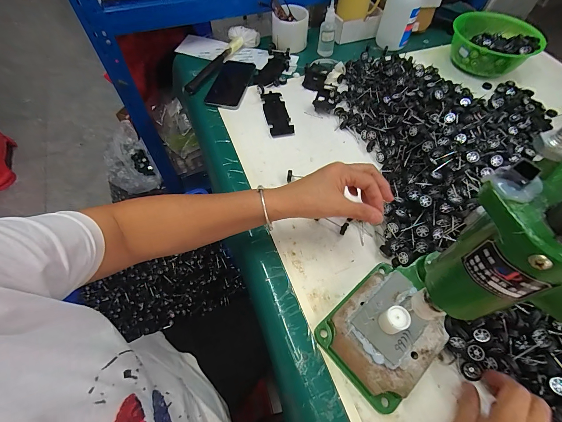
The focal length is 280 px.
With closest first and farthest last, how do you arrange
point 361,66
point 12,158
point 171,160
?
point 361,66 → point 171,160 → point 12,158

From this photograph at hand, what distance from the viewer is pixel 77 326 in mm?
243

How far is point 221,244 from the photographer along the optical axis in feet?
3.35

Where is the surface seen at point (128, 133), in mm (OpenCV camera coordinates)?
(-695, -355, 1276)

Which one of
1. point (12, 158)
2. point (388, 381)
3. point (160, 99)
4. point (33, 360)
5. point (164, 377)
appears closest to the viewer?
point (33, 360)

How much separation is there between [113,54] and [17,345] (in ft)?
2.19

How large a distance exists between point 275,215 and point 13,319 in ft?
0.81

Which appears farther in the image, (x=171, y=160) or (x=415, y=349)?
(x=171, y=160)

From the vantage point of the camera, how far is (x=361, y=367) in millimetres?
312

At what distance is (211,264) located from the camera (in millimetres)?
962

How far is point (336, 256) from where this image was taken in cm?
41.7

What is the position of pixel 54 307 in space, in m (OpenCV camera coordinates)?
(-0.185, 0.079, 0.228)

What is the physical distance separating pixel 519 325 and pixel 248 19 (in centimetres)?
119.9

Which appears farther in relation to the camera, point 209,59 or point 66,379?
point 209,59

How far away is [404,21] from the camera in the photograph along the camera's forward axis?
0.67 metres

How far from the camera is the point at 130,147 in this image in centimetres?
124.2

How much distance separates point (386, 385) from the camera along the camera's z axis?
0.30 metres

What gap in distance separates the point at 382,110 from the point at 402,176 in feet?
0.54

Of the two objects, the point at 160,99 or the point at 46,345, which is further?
the point at 160,99

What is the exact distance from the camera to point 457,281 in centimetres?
19.0

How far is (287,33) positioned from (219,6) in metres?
0.17

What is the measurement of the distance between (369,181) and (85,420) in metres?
0.34

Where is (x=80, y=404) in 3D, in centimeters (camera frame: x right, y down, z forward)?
(-14.4, 13.9, 20.1)
